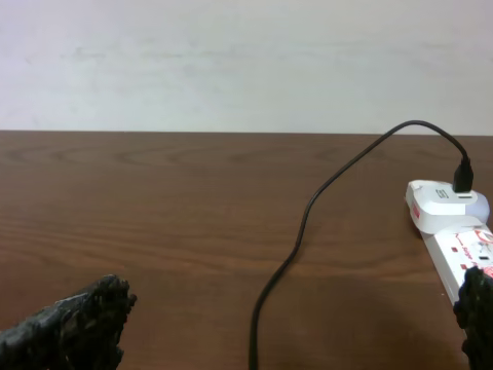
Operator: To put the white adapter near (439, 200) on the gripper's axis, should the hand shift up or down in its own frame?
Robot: Shift down.
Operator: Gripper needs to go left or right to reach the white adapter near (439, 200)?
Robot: Confirmed: right.
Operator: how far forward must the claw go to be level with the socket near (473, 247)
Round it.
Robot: About 19 centimeters.
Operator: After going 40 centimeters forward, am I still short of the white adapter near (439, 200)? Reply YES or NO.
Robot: NO.
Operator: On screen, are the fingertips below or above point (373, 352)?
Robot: In the photo, the fingertips are above point (373, 352).
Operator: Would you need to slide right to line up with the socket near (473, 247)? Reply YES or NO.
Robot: YES.
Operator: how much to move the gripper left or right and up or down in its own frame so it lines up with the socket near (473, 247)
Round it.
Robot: Go 17 centimeters right and 11 centimeters down.
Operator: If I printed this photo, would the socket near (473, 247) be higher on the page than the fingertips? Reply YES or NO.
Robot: YES.
